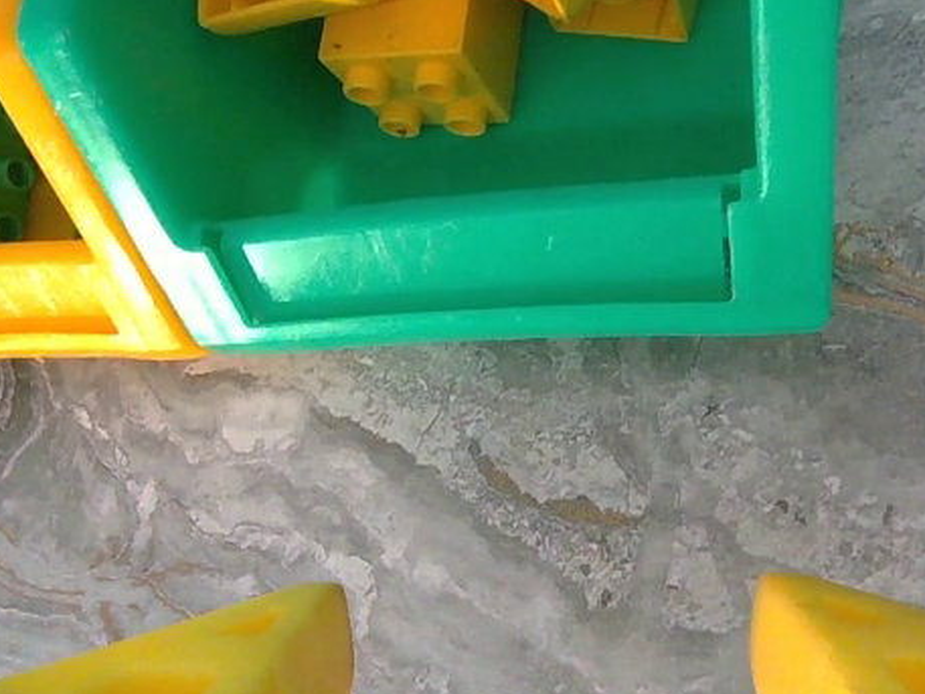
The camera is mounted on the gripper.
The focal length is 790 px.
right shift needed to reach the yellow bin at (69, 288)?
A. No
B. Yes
A
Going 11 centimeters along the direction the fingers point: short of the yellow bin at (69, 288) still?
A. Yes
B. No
B
